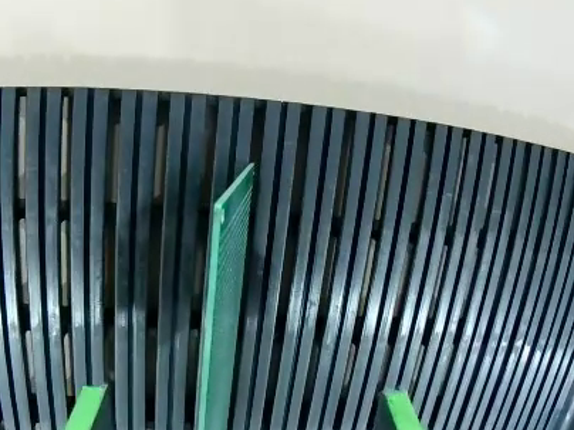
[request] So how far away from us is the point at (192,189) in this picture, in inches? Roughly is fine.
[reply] 7 in
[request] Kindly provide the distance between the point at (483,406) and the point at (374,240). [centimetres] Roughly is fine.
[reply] 11 cm
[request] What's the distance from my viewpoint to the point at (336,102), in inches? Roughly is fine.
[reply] 8 in
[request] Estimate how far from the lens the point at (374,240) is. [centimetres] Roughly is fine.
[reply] 19 cm
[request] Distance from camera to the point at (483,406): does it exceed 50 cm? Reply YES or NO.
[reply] NO
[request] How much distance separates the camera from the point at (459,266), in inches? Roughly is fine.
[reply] 8 in
